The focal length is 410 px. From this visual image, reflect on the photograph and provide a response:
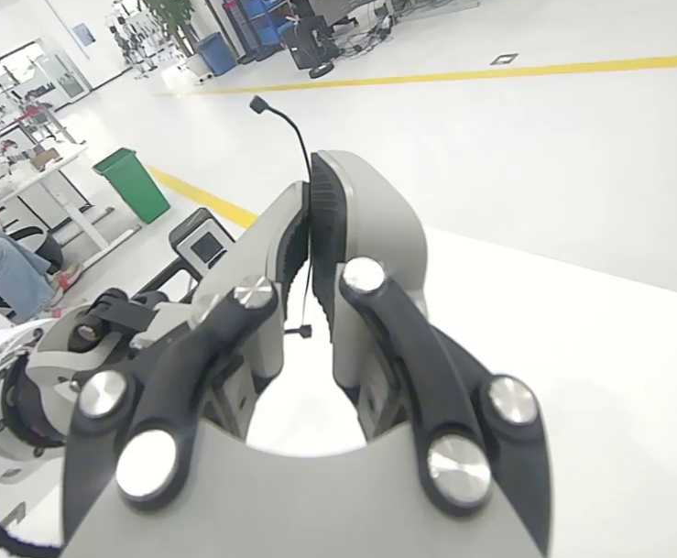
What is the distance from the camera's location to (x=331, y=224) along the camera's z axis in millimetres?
109

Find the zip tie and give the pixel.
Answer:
(260, 104)

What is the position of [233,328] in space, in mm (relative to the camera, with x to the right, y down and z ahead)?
(-21, 8, 82)

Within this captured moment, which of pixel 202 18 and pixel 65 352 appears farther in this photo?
pixel 202 18

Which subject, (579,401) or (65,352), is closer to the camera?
(65,352)

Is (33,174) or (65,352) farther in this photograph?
(33,174)

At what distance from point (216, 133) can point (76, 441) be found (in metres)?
3.636

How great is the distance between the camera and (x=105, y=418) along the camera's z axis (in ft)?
0.228

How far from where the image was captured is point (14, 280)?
1.860m

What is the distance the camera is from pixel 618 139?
148.0 centimetres

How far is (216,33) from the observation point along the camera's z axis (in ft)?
14.604

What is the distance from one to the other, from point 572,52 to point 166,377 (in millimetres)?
2560

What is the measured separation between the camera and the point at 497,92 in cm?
200.9

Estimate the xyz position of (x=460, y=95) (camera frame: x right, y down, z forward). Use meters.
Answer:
(0.680, -1.023, 2.141)

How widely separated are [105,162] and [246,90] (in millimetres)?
2054

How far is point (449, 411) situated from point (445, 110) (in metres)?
2.302

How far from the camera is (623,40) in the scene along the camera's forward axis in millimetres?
1845

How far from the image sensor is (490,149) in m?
1.747
